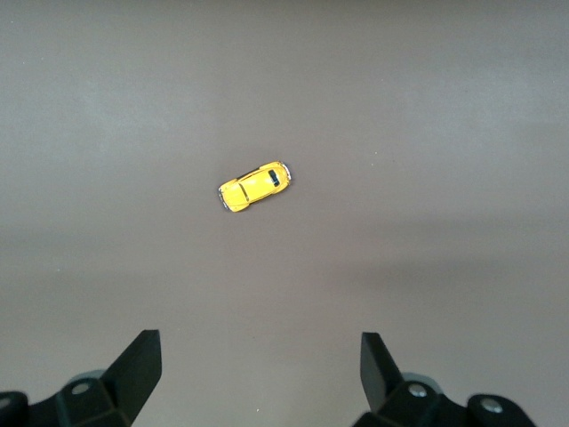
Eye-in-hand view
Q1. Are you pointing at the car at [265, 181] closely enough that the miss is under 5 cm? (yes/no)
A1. no

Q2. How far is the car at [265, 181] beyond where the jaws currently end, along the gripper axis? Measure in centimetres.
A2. 36.0 cm

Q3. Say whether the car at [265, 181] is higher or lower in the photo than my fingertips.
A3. higher

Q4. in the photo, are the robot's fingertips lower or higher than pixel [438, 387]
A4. higher

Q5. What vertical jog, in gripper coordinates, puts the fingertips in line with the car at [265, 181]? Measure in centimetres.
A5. up by 6.8 cm

